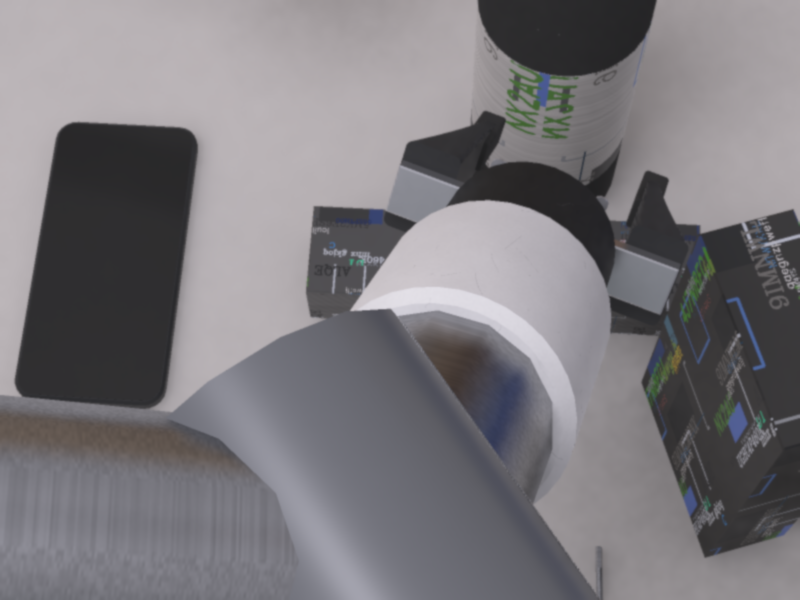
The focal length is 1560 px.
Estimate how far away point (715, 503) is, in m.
0.683
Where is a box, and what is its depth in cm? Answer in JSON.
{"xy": [734, 383], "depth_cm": 60.7}
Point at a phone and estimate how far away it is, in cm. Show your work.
Position in the image: (108, 265)
Endpoints: (36, 253), (181, 272)
Span in pixels = sqrt((181 - 36)**2 + (272 - 253)**2) = 146 px
Physical span ~ 7.4 cm
Distance from the camera = focal length * physical span / span in pixels = 1560 * 7.4 / 146 = 79.1 cm
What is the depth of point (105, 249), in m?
0.786
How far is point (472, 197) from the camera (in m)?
0.460
